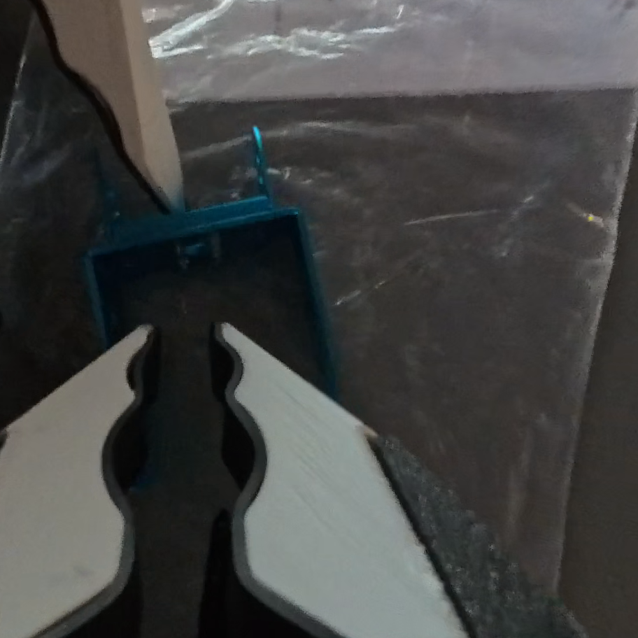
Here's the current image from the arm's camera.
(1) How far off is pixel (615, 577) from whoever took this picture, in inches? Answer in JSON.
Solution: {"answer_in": 6.4}
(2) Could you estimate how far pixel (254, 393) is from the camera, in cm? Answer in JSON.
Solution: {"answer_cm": 10.5}
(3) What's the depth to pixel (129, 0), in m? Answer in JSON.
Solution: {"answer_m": 0.127}
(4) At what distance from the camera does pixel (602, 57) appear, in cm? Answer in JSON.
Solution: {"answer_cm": 18.7}
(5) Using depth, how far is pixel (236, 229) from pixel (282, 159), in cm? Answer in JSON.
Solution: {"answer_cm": 2.5}
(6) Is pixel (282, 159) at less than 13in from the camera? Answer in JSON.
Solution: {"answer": true}
